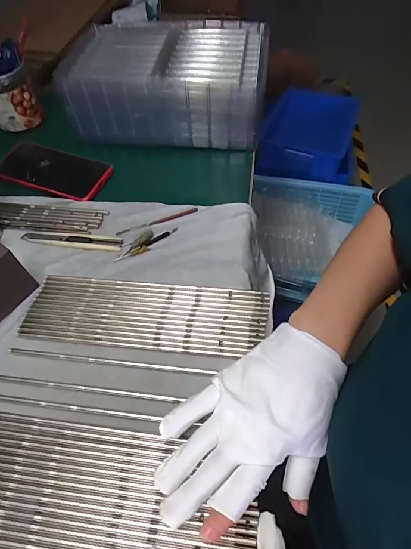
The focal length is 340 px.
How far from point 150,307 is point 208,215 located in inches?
5.61

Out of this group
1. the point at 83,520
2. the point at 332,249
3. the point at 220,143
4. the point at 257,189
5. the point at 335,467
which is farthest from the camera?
the point at 257,189

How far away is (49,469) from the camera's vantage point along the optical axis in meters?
0.29

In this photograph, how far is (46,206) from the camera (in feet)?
1.49

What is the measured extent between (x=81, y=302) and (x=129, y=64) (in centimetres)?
32.7

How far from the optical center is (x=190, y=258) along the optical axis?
40.2 centimetres

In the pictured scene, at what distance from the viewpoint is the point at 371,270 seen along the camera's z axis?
0.31 m

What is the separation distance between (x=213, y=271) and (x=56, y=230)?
20.3 centimetres

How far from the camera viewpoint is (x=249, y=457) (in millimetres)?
259

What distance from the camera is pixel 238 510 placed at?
245mm

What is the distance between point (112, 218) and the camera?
0.44 meters

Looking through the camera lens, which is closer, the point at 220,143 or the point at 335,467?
the point at 335,467

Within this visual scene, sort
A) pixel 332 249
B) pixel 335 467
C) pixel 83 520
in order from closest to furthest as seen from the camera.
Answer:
1. pixel 335 467
2. pixel 83 520
3. pixel 332 249

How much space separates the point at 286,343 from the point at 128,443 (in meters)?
0.16

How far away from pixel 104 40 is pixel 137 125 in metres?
0.14

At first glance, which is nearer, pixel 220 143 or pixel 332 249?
pixel 220 143

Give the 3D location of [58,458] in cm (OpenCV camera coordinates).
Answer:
(-12.5, 15.6, 29.2)

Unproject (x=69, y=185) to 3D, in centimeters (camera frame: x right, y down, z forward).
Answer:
(-25.3, -16.5, 64.3)

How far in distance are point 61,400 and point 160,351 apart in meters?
0.10

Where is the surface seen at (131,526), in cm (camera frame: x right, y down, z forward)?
(-5.7, 19.1, 26.3)

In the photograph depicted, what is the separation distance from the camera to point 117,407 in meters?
0.31

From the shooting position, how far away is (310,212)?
2.736 feet

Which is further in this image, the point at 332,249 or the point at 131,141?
the point at 332,249
